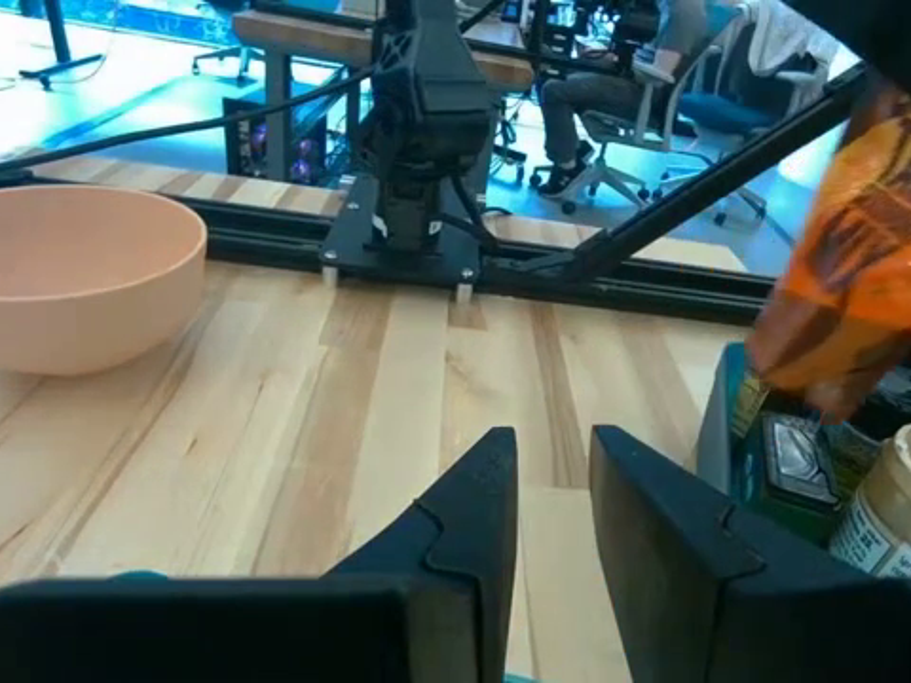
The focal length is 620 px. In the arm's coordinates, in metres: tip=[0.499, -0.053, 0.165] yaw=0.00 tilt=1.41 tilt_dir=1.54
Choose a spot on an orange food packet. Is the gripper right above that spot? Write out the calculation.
Orange food packet: at (898, 226)
Going straight down, the gripper lands: below the picture
Offset right in the picture ~ 0.110 m
Offset up in the picture ~ 0.099 m
Picture right, in the arm's axes = (cos(yaw), sin(yaw)) = (cos(0.00), sin(0.00)) = (1.000, 0.000)
Picture up, in the arm's axes = (-sin(yaw), cos(yaw)) = (0.000, 1.000)
Move = offset right * picture right + offset up * picture up = 0.110 * (1.000, 0.000) + 0.099 * (0.000, 1.000) = (0.110, 0.099) m
New position = tip + move = (0.499, -0.053) + (0.110, 0.099) = (0.609, 0.046) m
Distance to move = sqrt(0.110**2 + 0.099**2) = 0.148 m
Lined up (within 0.02 m)? 0.148 >= 0.02, so no
